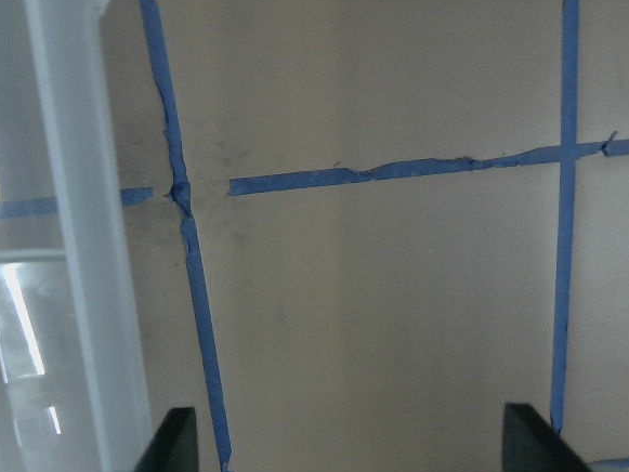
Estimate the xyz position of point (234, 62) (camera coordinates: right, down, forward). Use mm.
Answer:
(-46, -100, 288)

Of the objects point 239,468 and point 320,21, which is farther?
point 239,468

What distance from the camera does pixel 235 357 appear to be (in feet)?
1.11

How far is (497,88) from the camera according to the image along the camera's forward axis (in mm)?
300

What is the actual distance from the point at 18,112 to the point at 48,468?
24.4cm

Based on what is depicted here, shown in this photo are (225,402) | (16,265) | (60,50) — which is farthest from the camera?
(225,402)

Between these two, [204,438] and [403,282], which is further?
[204,438]

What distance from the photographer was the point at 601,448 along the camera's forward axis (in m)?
0.38

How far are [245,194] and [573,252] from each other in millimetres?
219

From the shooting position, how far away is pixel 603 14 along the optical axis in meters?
0.29

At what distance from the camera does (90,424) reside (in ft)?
1.13

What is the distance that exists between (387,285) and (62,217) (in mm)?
208

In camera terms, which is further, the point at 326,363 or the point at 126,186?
the point at 326,363

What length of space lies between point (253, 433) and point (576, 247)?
254 millimetres

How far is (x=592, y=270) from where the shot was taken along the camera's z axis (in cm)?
33.6

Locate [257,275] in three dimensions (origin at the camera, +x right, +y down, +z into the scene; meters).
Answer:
(-0.037, 0.025, 0.323)

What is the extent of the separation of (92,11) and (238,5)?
8.1 cm

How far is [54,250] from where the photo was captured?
1.017ft

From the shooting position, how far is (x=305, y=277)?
0.33 metres

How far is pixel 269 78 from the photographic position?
291 mm

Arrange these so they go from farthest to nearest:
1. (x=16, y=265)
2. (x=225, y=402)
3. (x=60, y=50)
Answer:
(x=225, y=402) → (x=16, y=265) → (x=60, y=50)

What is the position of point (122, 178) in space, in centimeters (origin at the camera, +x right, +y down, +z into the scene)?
(-11.5, -3.5, 30.1)

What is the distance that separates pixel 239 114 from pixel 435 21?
0.13 m
